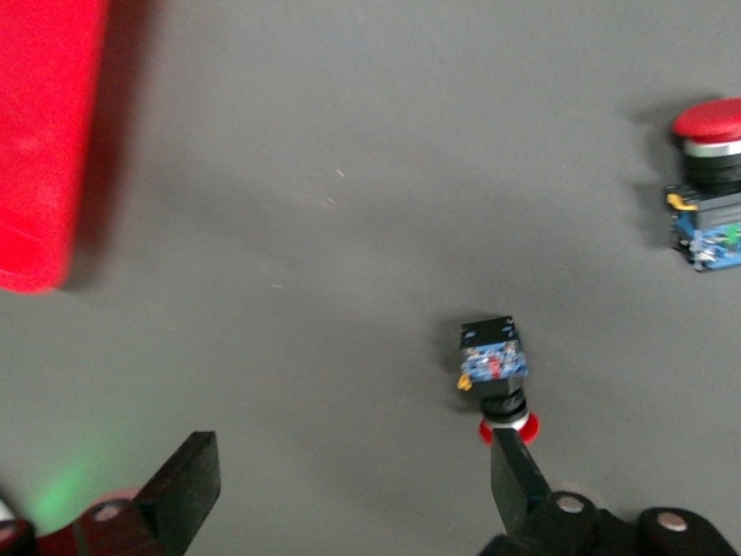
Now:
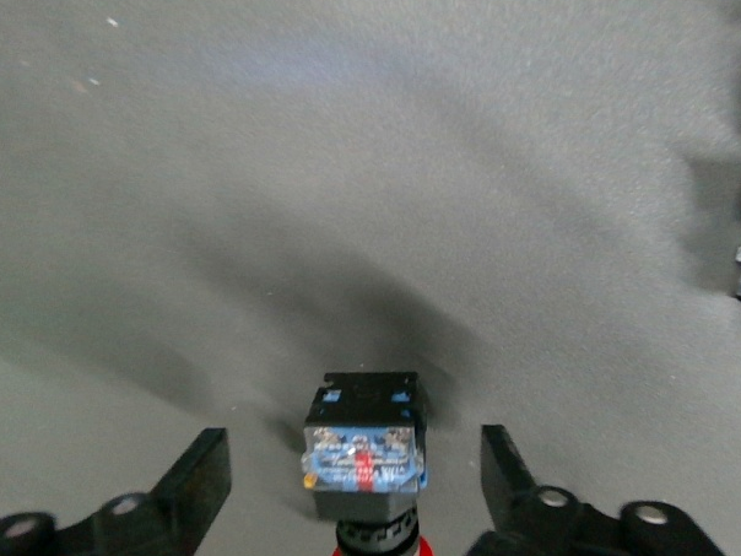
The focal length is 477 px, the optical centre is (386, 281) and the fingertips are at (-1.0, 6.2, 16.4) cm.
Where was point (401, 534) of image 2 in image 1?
[518, 400]
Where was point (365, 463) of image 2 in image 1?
[495, 363]
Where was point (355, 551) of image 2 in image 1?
[494, 414]
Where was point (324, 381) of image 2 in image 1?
[462, 328]
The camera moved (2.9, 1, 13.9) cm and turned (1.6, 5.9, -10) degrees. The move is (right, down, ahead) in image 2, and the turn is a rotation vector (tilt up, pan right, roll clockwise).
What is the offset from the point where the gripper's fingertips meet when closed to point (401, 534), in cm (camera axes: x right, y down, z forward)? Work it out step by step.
In image 1: (518, 400)
Lens distortion: small
With the camera's turn undone = (518, 400) rotated by (-1.6, -5.9, 10) degrees = (444, 428)
Disparity in y = 428 - 534 = -106 px
Pixels from centre = 428 - 281 = 147 px
Depth = (focal length * move down - pixels from centre * move ahead) / disparity = (477 * 1 - 147 * 13.9) / (-106) = (477 - 2043.3) / (-106) = -1566.3 / (-106) = 14.8 cm
Right of the camera = (x - centre x) * depth / focal length = (401 - 386) * 14.8 / 477 = 0.5 cm
Down from the camera = (y - centre y) * depth / focal length = (534 - 281) * 14.8 / 477 = 7.8 cm
Offset = (right, down, depth) - fingertips = (0.5, 7.8, 14.8) - (-1.0, 6.2, 16.4) = (1.5, 1.6, -1.6) cm
If I closed now, would that point be between the fingertips? maybe
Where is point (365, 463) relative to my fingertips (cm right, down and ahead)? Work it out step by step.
In image 1: (495, 363)
Lens distortion: small
With the camera's turn undone = (495, 363) rotated by (-1.6, -5.9, 10) degrees = (428, 389)
Disparity in y = 389 - 463 = -74 px
Pixels from centre = 389 - 281 = 108 px
Depth = (focal length * move down - pixels from centre * move ahead) / disparity = (477 * 1 - 108 * 13.9) / (-74) = (477 - 1501.2) / (-74) = -1024.2 / (-74) = 13.8 cm
Right of the camera = (x - centre x) * depth / focal length = (365 - 386) * 13.8 / 477 = -0.6 cm
Down from the camera = (y - centre y) * depth / focal length = (463 - 281) * 13.8 / 477 = 5.3 cm
Offset = (right, down, depth) - fingertips = (-0.6, 5.3, 13.8) - (-1.0, 6.2, 16.4) = (0.4, -0.9, -2.6) cm
If I closed now, would that point be between the fingertips? maybe
